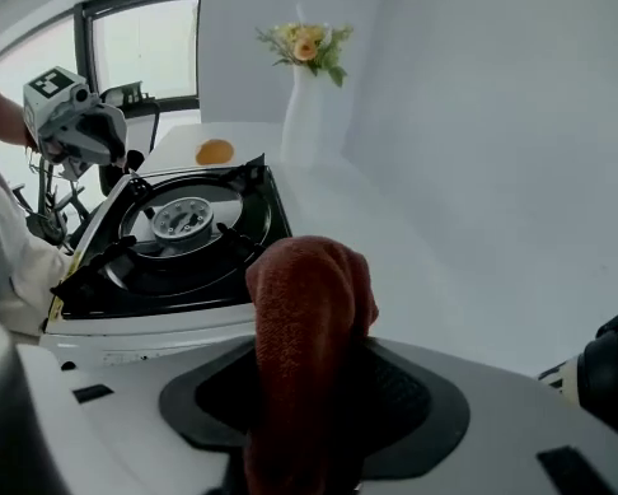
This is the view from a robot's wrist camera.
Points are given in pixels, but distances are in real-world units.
distance from pixel (192, 83) to pixel (383, 289): 64.6 in
pixel (321, 223) camera range: 13.7 in
pixel (145, 298) / pixel (211, 163) distance: 15.0 in
